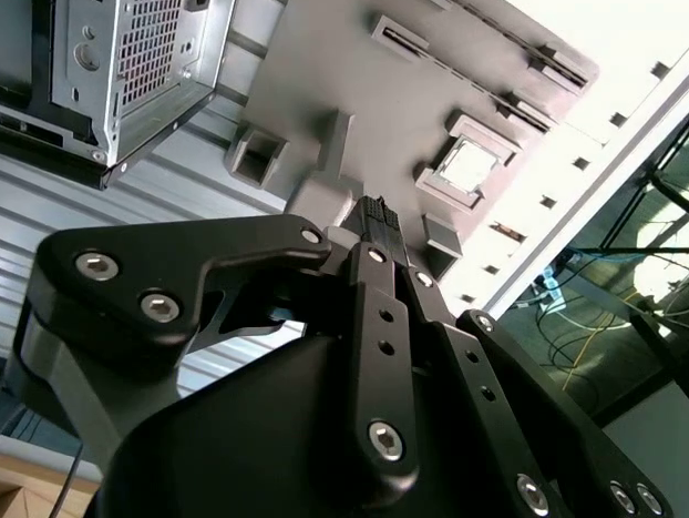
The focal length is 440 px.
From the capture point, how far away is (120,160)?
204mm

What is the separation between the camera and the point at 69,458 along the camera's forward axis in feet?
3.275

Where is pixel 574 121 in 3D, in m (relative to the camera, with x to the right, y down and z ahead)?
(0.178, -0.107, 0.337)

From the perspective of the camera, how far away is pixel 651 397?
1.639 metres

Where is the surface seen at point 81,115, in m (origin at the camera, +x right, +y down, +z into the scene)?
(-0.109, -0.059, 0.179)

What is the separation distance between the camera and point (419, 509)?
2.52 inches

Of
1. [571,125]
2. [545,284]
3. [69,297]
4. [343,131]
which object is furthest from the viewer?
[545,284]

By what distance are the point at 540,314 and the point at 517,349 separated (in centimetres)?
150.9

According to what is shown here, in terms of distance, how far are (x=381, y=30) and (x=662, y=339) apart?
1.419 meters

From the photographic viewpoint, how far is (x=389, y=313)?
0.098 m

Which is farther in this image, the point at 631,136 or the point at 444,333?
the point at 631,136

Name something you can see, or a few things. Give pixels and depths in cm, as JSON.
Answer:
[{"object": "cpu", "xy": [469, 164], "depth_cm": 34.0}]

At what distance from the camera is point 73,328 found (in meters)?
0.069

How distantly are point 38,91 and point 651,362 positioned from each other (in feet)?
6.343

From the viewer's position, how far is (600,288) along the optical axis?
136.5cm

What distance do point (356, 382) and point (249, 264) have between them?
3.9 centimetres

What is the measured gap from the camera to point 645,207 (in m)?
1.261

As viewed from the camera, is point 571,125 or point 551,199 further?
point 551,199
